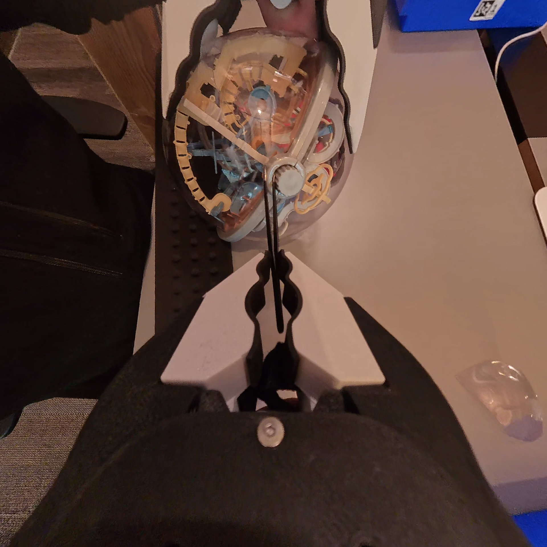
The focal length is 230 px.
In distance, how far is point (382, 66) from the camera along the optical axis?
415mm

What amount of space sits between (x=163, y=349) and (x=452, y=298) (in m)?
0.363

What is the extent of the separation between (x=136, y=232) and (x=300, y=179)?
0.242 m

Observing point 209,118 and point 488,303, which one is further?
point 488,303

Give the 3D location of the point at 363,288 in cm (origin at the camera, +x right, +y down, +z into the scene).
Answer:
(12.3, 2.1, 31.4)

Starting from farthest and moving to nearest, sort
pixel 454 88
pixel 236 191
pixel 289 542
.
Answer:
1. pixel 454 88
2. pixel 236 191
3. pixel 289 542

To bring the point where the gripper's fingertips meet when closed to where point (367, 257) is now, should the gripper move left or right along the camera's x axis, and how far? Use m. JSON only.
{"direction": "right", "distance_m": 0.133}

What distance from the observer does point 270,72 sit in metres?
0.185

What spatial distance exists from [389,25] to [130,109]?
2.520ft

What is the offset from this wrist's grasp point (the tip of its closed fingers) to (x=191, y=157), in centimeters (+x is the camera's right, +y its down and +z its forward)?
(-7.0, -8.4, 4.2)

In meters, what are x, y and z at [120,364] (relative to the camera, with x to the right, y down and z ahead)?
(-0.212, 0.126, 0.317)

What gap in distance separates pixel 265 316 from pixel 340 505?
10.56 inches

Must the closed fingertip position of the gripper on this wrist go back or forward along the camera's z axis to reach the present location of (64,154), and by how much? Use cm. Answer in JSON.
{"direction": "forward", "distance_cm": 9.0}

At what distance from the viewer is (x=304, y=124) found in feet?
0.523

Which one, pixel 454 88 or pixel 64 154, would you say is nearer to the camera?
pixel 64 154

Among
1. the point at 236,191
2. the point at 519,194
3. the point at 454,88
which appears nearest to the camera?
the point at 236,191

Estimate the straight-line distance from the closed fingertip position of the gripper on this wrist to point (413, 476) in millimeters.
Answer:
124

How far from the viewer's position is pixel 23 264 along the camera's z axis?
20.0 centimetres

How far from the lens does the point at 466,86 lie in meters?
0.401

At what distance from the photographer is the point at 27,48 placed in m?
1.526

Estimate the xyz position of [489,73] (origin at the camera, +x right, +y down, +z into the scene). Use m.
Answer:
(0.383, -0.355, 0.407)

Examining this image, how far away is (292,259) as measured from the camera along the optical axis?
4.67 inches

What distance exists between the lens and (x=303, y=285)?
10.0 centimetres

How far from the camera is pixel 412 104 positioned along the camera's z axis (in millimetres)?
392

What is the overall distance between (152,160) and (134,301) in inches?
51.28

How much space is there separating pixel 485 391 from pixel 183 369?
1.224ft
